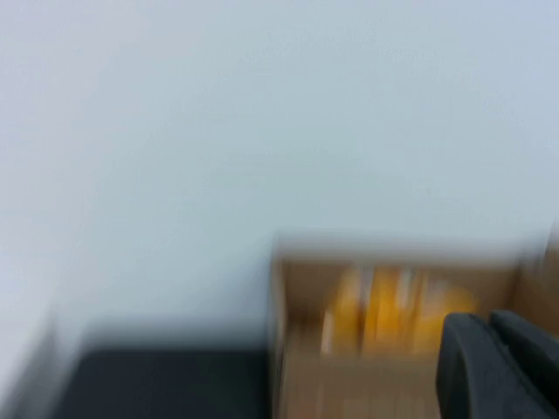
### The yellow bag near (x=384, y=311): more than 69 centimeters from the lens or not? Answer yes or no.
No.

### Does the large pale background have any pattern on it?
No, it looks plain and smooth, with no pattern visible.

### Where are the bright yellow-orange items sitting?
They are inside the open brown box.

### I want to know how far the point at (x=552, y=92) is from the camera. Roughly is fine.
58 centimeters.

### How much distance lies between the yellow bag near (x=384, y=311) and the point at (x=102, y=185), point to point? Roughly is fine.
34 centimeters.

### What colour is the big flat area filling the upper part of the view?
It is a pale bluish white.

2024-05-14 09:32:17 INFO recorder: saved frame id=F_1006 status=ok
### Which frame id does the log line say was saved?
F_1006

